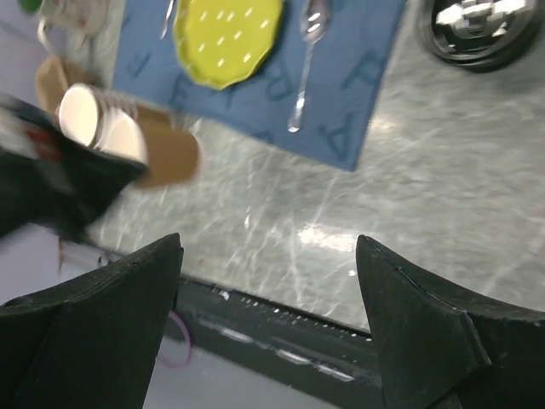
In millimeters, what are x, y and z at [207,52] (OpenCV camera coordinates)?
(-112, -236, 523)

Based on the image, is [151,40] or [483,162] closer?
[483,162]

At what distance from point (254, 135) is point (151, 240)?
0.307m

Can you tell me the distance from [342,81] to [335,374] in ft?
1.310

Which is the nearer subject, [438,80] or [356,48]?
[438,80]

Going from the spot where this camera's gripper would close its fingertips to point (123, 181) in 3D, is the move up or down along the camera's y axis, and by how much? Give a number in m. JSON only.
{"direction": "up", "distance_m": 0.037}

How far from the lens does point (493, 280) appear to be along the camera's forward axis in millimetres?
368

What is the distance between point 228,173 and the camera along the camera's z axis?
53.6 centimetres

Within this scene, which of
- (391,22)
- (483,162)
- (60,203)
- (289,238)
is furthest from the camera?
(289,238)

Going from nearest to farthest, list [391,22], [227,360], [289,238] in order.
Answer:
[391,22] < [289,238] < [227,360]

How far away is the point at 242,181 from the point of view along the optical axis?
52.5 cm

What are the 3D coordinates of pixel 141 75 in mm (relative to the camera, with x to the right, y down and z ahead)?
(-249, -232, 606)

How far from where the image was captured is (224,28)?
1.651ft

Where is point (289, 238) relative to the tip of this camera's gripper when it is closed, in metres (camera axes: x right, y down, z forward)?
(0.020, 0.033, 0.342)

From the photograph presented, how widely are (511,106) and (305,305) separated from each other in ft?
1.158

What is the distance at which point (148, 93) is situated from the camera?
1.983ft

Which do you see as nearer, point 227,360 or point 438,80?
point 438,80

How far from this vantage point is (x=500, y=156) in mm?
354

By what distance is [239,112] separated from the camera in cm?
51.0

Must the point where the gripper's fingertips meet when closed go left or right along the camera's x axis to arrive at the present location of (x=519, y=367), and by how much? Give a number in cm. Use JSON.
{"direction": "right", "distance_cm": 4.4}

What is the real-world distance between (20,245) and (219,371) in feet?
1.751

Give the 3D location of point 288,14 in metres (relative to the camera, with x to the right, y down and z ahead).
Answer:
(0.013, -0.256, 0.454)

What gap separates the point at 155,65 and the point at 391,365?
0.620 m

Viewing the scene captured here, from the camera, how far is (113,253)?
2.326 feet

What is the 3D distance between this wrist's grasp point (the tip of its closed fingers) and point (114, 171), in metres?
0.186

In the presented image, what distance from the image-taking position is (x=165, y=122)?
0.578 meters

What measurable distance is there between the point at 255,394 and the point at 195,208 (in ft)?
1.065
